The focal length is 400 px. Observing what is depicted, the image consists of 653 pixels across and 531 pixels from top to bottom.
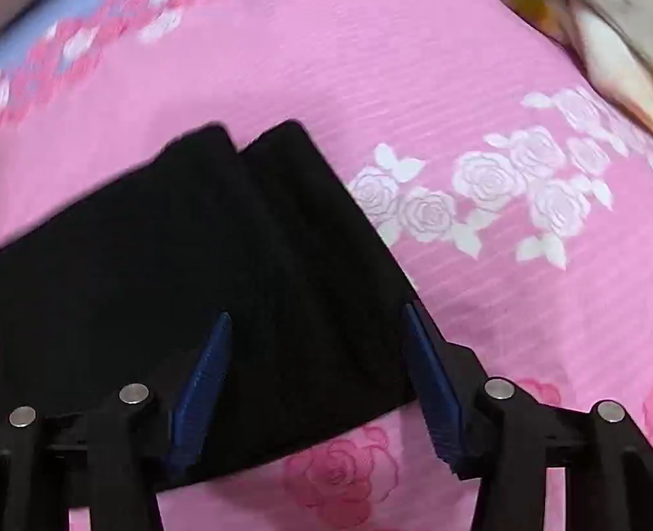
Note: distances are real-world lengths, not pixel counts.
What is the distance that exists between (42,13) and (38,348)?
353 mm

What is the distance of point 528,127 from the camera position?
142 millimetres

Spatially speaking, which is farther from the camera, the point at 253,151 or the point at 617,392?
the point at 253,151

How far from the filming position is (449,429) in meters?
0.077

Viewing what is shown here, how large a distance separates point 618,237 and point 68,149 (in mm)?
270

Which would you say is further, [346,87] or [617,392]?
[346,87]

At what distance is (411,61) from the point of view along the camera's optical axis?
0.166 metres

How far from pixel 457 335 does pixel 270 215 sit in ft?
0.244

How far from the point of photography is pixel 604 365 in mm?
104

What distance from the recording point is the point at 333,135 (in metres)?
0.157

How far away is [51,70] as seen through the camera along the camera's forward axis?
0.230 m

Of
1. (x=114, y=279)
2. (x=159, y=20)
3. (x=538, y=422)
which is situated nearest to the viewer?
(x=538, y=422)

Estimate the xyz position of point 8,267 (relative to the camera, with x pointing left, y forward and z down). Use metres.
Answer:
(0.163, 0.159, 0.007)

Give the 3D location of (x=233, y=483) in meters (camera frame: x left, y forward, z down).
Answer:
(0.029, 0.114, 0.071)

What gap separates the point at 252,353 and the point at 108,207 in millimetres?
96

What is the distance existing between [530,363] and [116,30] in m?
0.319

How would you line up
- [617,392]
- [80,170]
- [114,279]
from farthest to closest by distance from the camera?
[80,170] > [114,279] > [617,392]

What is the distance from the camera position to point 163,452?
0.218 feet

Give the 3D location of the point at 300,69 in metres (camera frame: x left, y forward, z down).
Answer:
(0.012, 0.175, -0.093)

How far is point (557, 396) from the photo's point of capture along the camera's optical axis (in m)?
0.105

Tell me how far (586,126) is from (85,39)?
337 millimetres

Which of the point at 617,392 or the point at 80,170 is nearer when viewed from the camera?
the point at 617,392

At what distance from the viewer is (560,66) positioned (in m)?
0.156
